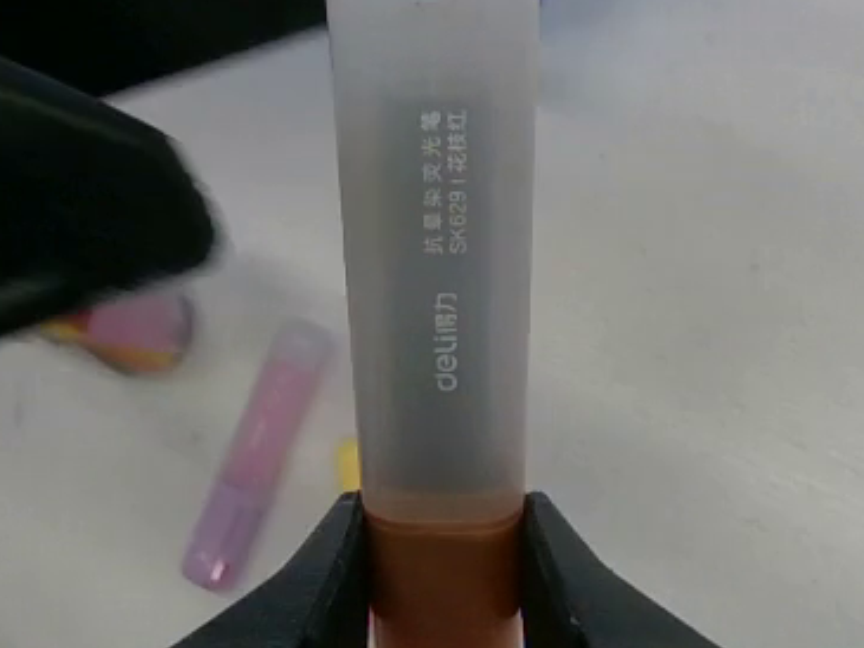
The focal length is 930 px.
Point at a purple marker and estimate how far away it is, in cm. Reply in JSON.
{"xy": [235, 512], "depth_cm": 38.6}
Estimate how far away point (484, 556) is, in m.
0.135
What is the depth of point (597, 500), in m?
0.360
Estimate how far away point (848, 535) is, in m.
0.333
